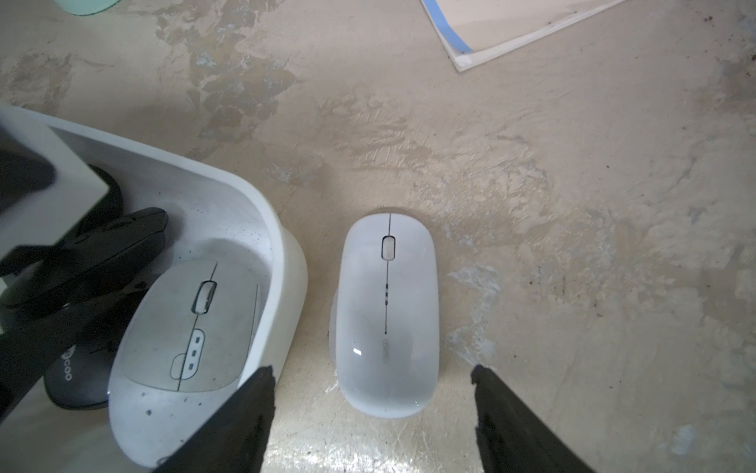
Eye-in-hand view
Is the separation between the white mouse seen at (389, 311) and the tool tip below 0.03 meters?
no
